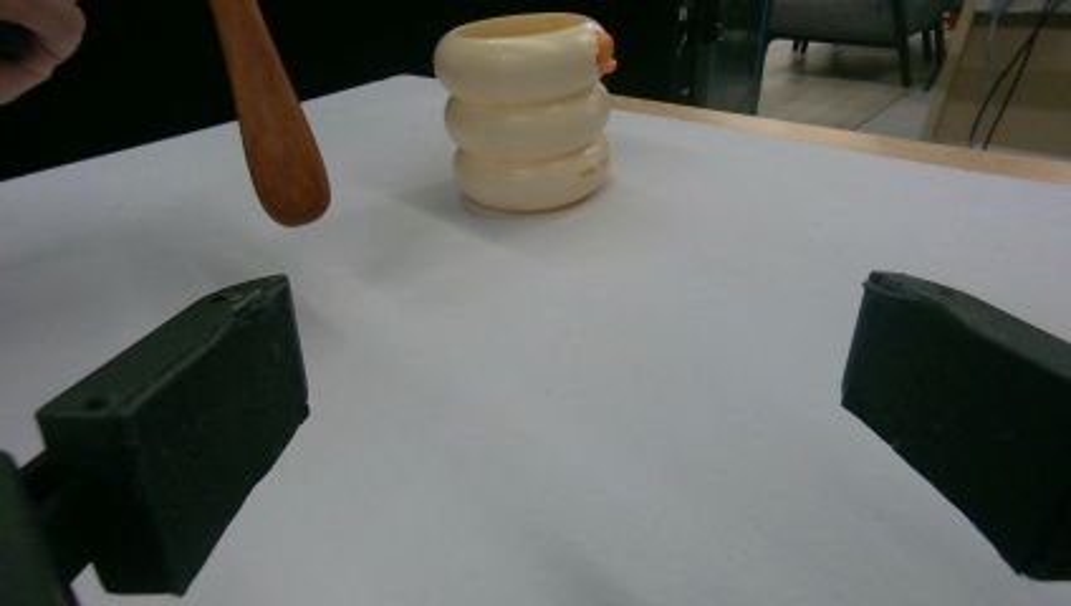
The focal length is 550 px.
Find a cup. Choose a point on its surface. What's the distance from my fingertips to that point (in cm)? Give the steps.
Where the fingertips would meet: at (578, 334), depth ≈ 11.2 cm
Cup: at (521, 64), depth ≈ 28.7 cm
Ahead = object depth − fingertip depth = 28.7 − 11.2 = 17.5 cm
Right of the fingertips ≈ -1.6 cm
Down from the fingertips ≈ -13.1 cm
Straight-line distance = √(ahead² + right² + down²) = √(17.5² + (-1.6)² + (-13.1)²) = 21.9 cm
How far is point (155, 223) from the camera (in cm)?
37.3
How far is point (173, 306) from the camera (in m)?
0.284
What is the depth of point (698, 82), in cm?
158.8
